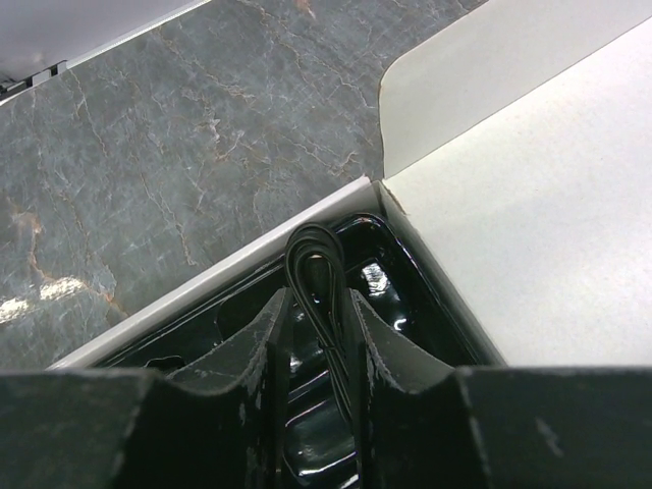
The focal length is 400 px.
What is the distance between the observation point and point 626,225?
0.157 metres

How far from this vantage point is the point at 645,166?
0.161 metres

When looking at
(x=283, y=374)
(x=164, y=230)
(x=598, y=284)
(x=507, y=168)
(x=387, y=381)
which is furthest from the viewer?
(x=164, y=230)

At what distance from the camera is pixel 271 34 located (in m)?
0.315

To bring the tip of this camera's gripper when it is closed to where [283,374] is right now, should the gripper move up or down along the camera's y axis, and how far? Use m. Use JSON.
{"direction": "down", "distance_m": 0.018}

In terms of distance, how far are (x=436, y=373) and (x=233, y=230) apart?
21.5 cm

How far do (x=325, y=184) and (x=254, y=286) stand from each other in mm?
97

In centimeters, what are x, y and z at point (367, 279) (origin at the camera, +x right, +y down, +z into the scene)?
(2.1, 1.7, 19.5)

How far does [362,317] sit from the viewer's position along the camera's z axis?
11.5 centimetres

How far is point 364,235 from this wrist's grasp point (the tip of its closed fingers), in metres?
0.055

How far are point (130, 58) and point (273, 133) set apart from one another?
0.167m

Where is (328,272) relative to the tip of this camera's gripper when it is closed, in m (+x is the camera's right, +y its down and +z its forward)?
(0.004, -0.008, 0.041)

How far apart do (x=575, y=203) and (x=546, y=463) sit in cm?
16.3

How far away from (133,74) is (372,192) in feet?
0.871

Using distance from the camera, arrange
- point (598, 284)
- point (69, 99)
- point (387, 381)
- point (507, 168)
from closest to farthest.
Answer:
point (387, 381), point (598, 284), point (507, 168), point (69, 99)

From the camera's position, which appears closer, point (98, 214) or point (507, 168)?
point (507, 168)

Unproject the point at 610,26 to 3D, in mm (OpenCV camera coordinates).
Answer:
(126, -96, 173)

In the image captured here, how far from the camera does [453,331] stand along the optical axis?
0.567 feet

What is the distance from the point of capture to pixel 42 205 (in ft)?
1.045

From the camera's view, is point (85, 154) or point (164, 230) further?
point (85, 154)

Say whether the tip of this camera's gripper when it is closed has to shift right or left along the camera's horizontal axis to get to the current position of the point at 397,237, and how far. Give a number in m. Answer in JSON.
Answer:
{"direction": "right", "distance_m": 0.036}

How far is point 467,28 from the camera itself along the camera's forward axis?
0.145 metres

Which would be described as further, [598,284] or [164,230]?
[164,230]

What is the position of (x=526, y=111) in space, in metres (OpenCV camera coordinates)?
(0.092, -0.061, 0.180)

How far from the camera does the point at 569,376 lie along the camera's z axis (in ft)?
0.112

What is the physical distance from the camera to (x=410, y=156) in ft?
0.597

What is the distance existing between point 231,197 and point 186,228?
0.128 feet
